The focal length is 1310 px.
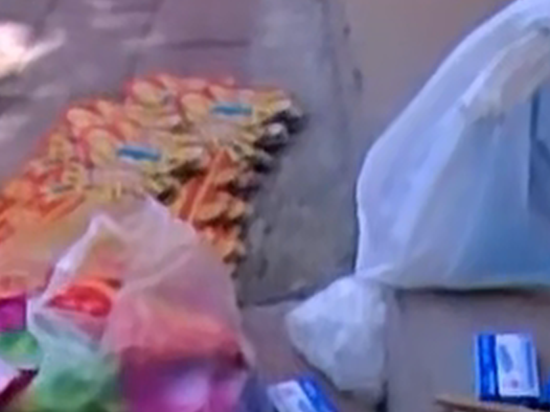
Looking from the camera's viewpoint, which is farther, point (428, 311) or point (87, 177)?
point (87, 177)

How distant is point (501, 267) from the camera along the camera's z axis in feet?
3.000

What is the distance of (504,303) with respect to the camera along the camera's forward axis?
2.965 ft

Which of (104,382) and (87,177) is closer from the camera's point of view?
(104,382)

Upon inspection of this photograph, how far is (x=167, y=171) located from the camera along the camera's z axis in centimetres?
132.4

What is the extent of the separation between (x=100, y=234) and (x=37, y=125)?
60.3 cm

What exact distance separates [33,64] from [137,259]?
805 mm

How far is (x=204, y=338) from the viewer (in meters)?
0.875

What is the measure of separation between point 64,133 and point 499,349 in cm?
71.4

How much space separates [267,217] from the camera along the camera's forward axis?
1.266 meters

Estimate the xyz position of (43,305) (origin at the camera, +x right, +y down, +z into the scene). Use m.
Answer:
(-0.147, 0.063, 0.840)

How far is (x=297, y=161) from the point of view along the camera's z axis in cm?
140.2

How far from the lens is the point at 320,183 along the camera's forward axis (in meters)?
1.360

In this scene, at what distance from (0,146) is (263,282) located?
1.295 feet

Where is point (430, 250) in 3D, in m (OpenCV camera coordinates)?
(0.108, 0.031, 0.908)

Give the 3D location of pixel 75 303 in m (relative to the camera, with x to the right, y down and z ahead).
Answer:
(-0.134, 0.066, 0.891)

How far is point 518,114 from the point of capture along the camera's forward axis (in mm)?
890

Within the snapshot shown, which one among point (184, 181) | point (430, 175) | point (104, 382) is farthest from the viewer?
point (184, 181)

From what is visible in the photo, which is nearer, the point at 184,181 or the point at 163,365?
the point at 163,365

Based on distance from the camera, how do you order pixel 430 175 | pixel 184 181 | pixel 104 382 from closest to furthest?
pixel 104 382 < pixel 430 175 < pixel 184 181

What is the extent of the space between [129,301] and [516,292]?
0.268m

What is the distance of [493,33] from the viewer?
2.808 feet

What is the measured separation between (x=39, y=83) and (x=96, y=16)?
0.259 m
